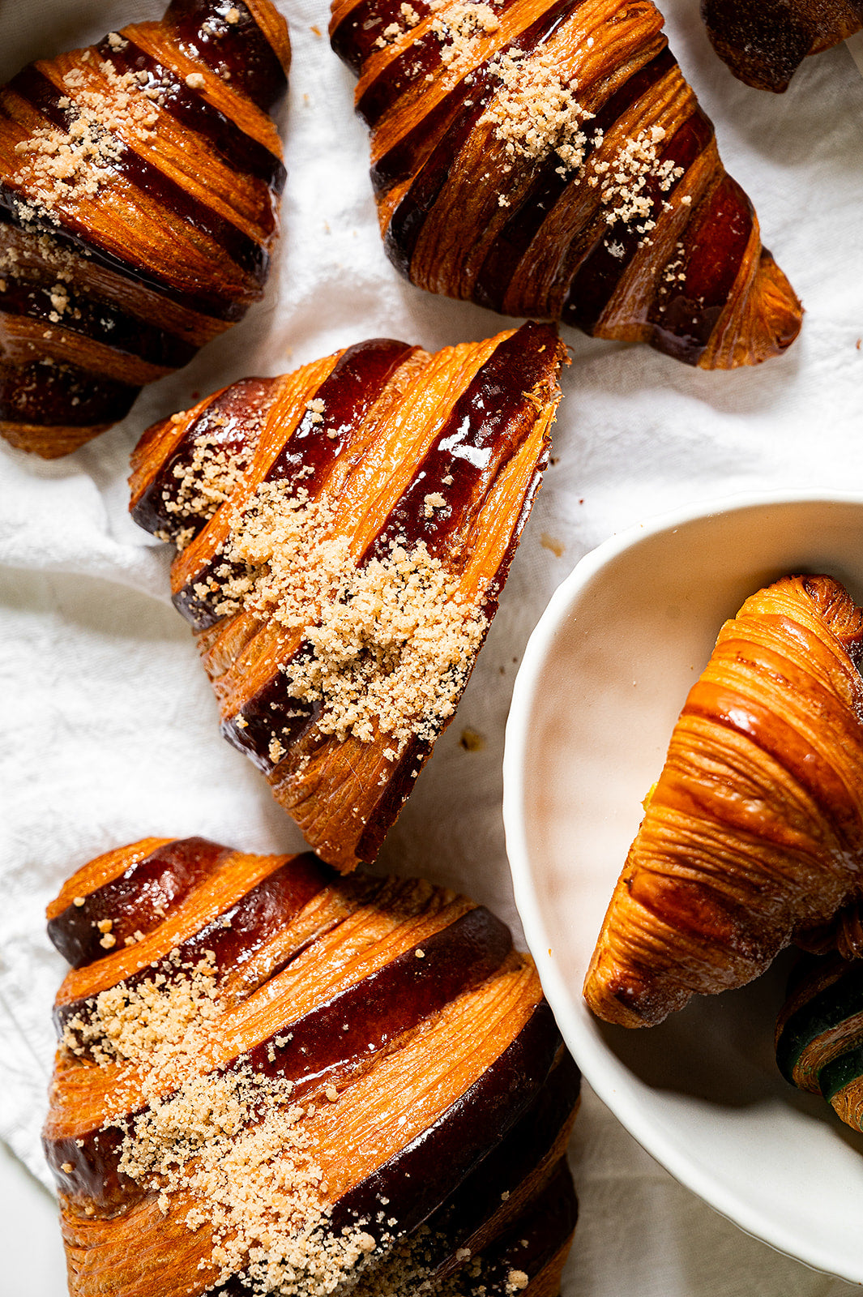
the croissant seen at (348,558) depth (from camera):
299 mm
dist the spot at (568,749) to the croissant seen at (348,558):
52 mm
depth at the spot at (568,749):
300 mm
